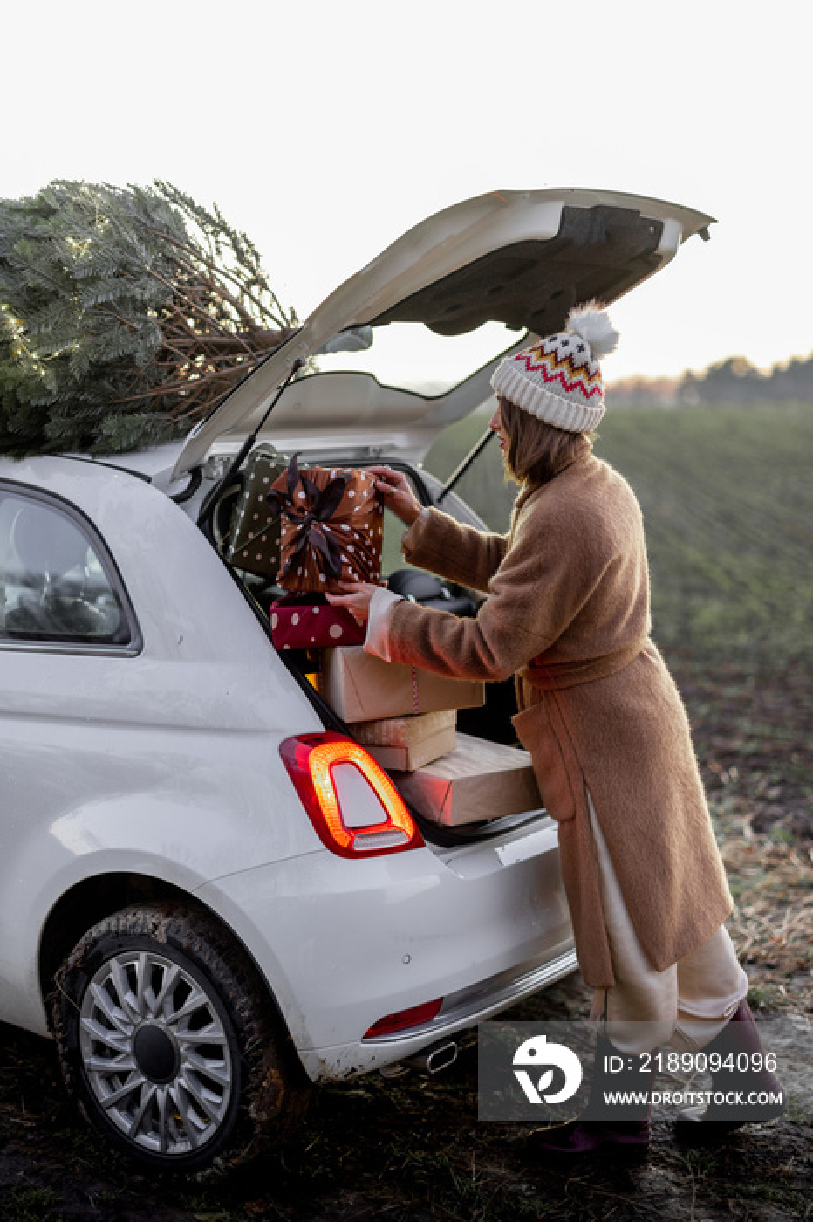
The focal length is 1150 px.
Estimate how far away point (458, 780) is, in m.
2.78
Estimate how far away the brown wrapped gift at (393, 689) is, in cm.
272.5
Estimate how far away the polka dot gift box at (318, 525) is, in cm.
278.1
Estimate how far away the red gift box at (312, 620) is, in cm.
265.2
